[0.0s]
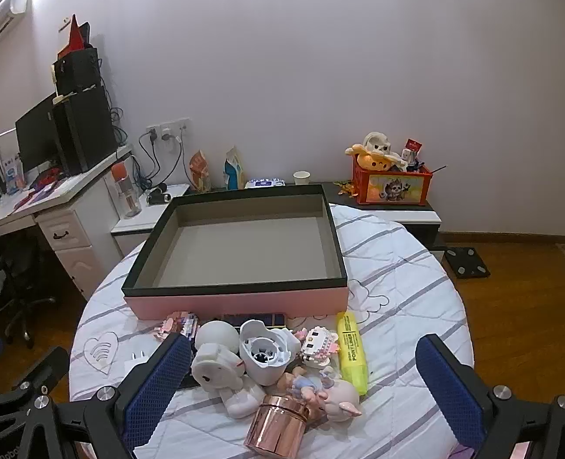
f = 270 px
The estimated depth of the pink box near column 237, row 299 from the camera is 29.9 centimeters.
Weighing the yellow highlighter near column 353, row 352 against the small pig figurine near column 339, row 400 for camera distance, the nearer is the small pig figurine.
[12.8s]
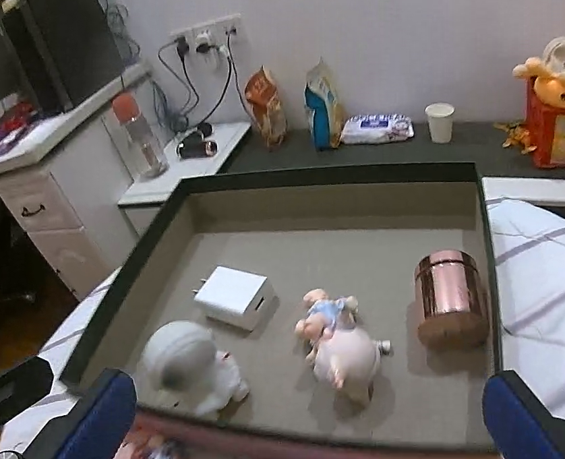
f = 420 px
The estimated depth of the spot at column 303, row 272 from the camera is 34.7 centimeters.
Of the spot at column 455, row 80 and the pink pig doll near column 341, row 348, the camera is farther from the spot at column 455, row 80.
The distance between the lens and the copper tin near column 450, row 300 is 23.3 centimeters.
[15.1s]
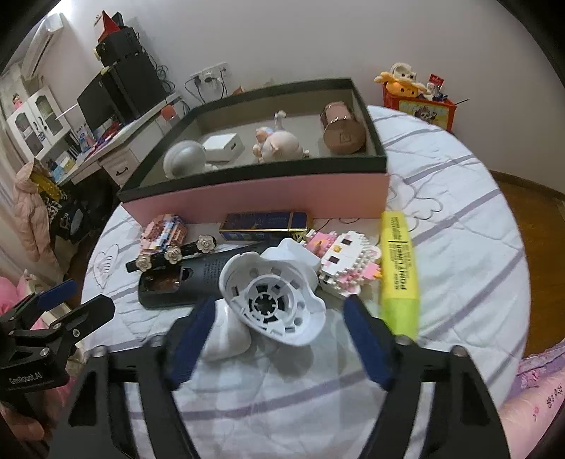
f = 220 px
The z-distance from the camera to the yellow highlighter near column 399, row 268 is 12.6 centimeters.
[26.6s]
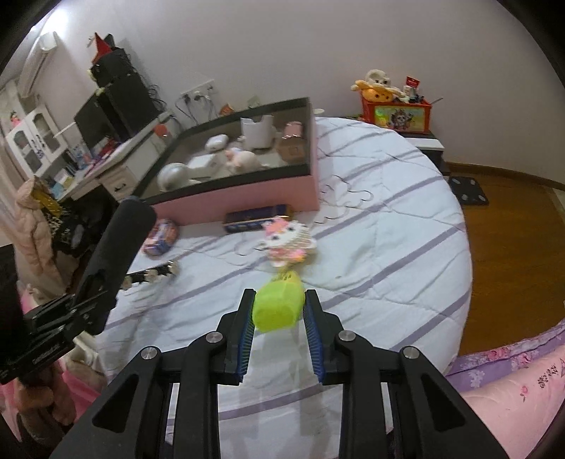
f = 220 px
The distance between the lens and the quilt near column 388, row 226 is 19.3 centimeters.
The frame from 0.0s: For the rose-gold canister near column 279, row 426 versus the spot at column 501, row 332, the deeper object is the spot at column 501, row 332.
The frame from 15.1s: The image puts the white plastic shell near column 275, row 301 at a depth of 12.0 centimeters.
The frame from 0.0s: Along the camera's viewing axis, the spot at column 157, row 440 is 18.8 centimeters out.
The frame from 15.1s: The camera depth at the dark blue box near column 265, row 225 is 17.8 centimeters.
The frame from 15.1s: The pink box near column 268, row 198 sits 17.3 centimeters from the camera.
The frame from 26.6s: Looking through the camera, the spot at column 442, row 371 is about 11.1 centimeters away.
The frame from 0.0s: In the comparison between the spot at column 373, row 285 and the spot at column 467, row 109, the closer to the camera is the spot at column 373, row 285.
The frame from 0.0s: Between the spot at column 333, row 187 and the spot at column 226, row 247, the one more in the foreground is the spot at column 226, row 247.
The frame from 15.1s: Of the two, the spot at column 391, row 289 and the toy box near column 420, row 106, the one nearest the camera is the spot at column 391, row 289.
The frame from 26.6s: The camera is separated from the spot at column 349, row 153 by 28.0 centimeters.
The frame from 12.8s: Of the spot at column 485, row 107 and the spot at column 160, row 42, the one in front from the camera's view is the spot at column 485, row 107.
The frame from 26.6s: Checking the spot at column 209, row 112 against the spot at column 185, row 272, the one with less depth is the spot at column 185, row 272.
